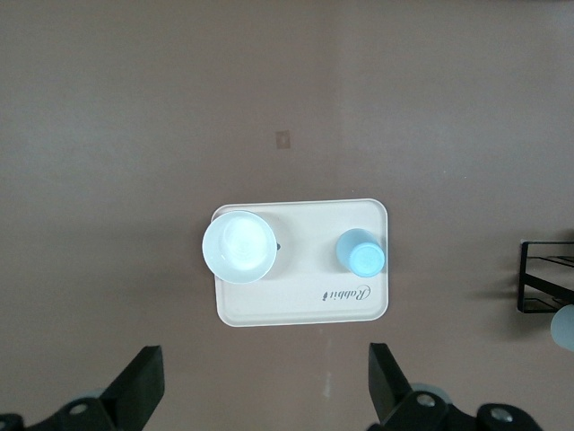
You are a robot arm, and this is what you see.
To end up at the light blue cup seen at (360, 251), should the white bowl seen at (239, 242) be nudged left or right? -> right
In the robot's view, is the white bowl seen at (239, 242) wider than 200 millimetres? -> no
